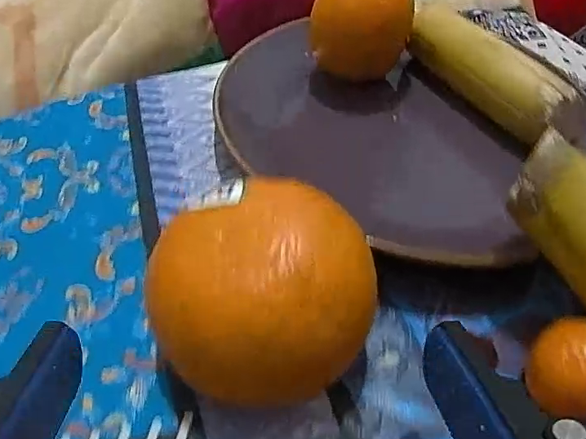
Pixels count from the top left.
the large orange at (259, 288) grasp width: 6.2 cm
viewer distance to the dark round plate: 21.0 cm
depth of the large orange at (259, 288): 11.9 cm
